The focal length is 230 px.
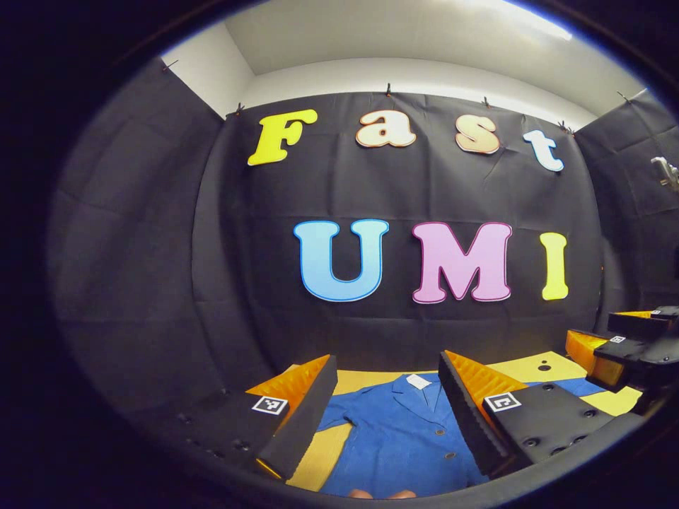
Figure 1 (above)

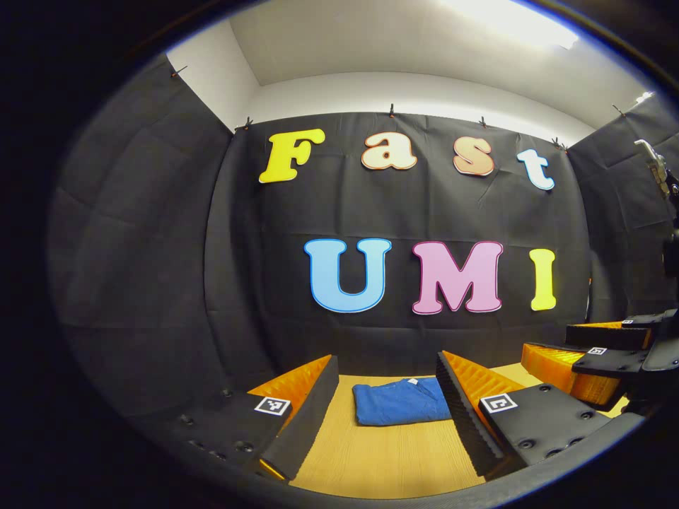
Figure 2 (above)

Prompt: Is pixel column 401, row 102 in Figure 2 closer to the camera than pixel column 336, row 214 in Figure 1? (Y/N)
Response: N

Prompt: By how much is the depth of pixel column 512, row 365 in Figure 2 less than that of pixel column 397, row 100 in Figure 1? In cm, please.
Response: 18.9 centimetres

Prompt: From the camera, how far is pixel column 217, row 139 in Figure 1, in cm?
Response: 89.5 centimetres

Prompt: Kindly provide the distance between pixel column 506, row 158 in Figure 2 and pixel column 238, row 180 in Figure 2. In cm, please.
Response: 126.4 centimetres

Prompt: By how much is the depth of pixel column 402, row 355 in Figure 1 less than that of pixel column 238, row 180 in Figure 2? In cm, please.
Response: 21.2 centimetres

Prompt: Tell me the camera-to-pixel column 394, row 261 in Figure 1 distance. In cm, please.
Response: 75.6 centimetres

